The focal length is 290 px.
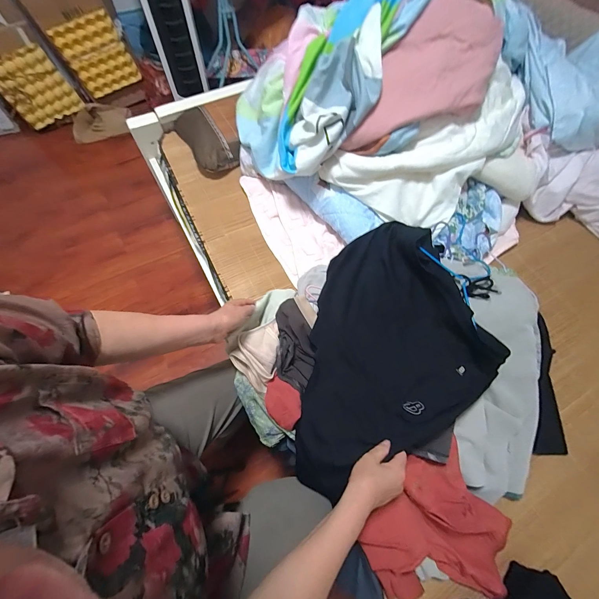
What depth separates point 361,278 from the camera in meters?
0.654

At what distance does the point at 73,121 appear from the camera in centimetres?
162.9

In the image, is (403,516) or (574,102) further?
(574,102)

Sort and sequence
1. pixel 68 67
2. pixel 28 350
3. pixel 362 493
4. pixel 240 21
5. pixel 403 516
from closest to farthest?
pixel 28 350, pixel 362 493, pixel 403 516, pixel 68 67, pixel 240 21

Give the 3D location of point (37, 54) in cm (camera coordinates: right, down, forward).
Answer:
(-129.3, -120.8, 142.6)

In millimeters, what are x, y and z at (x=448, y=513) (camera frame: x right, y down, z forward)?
(267, 383, 516)

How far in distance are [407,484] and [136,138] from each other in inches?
50.50

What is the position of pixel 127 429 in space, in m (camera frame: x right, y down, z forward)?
(-0.177, 0.134, 0.298)

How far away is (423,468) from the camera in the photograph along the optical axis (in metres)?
0.535

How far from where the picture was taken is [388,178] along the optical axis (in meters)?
0.749

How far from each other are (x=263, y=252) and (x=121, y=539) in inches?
27.24

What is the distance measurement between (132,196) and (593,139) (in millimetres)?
1802

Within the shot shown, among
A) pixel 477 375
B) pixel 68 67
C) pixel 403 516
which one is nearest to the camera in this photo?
pixel 403 516

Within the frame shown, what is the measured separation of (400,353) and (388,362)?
0.105 feet

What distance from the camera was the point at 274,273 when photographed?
0.811 m

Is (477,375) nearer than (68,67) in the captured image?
Yes

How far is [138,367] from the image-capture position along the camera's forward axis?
1062mm

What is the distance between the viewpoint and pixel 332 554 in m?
0.371

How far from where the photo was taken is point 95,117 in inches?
64.43

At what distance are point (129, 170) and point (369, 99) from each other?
134.0 centimetres

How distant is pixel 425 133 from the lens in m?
0.733

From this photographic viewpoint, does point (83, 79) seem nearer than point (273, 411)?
No

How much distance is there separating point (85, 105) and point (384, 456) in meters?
2.205
